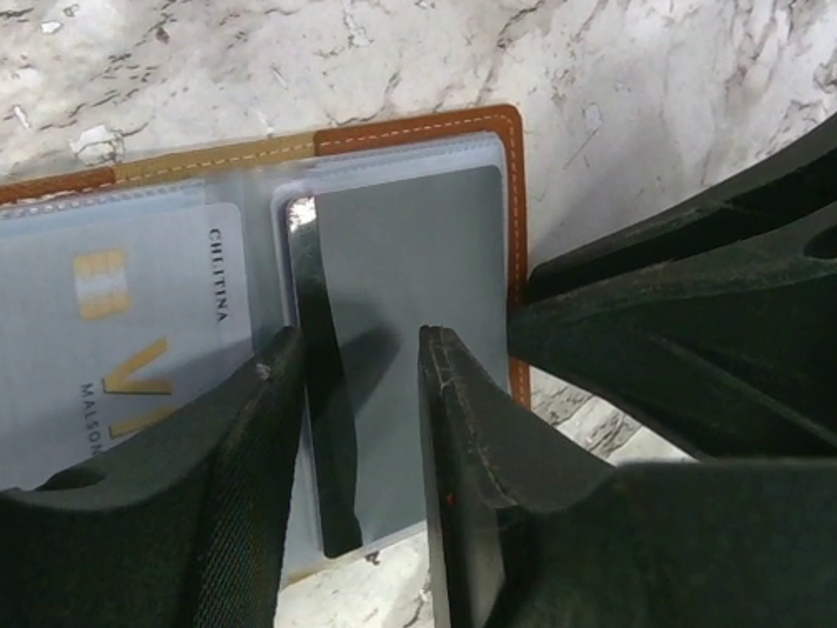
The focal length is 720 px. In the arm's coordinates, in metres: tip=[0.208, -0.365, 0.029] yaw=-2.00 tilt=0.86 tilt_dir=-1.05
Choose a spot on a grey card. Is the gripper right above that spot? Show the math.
Grey card: pixel (418, 259)
Where the gripper would land: (340, 330)
Offset right in the picture ≈ 0.021 m
Offset up in the picture ≈ 0.013 m
Picture right, in the arm's axes = (cos(yaw), sin(yaw)) = (cos(-2.00), sin(-2.00)) = (-0.416, -0.909)
Picture up, in the arm's axes = (-sin(yaw), cos(yaw)) = (0.909, -0.416)
Move = offset right · picture right + offset up · picture up = 0.021 · (-0.416, -0.909) + 0.013 · (0.909, -0.416) = (0.003, -0.024) m
Target = tip + move = (0.208, -0.365) + (0.003, -0.024) = (0.211, -0.389) m
Length of the move = √(0.003² + (-0.024)²) = 0.024 m
Lined up (within 0.02 m)? 0.024 ≥ 0.02, so no
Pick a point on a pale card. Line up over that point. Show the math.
Pale card: pixel (69, 342)
Where the gripper would land: (340, 330)
Offset right in the picture ≈ -0.054 m
Offset up in the picture ≈ 0.007 m
Picture right, in the arm's axes = (cos(yaw), sin(yaw)) = (cos(-2.00), sin(-2.00)) = (-0.416, -0.909)
Picture up, in the arm's axes = (-sin(yaw), cos(yaw)) = (0.909, -0.416)
Move = offset right · picture right + offset up · picture up = -0.054 · (-0.416, -0.909) + 0.007 · (0.909, -0.416) = (0.029, 0.046) m
Target = tip + move = (0.208, -0.365) + (0.029, 0.046) = (0.237, -0.319) m
Length of the move = √(0.029² + 0.046²) = 0.054 m
Lined up before moving (within 0.02 m)? 0.054 ≥ 0.02, so no
